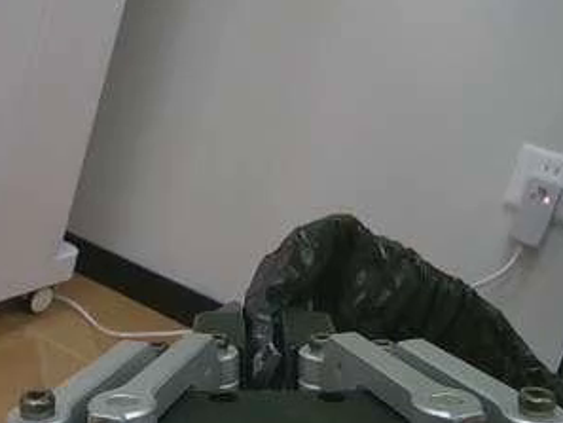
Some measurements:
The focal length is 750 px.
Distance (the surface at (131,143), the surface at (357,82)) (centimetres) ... 38.7
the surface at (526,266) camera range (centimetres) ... 100.5
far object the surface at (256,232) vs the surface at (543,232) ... surface at (256,232)
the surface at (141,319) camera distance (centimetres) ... 116.7
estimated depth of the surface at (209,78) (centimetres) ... 114.4
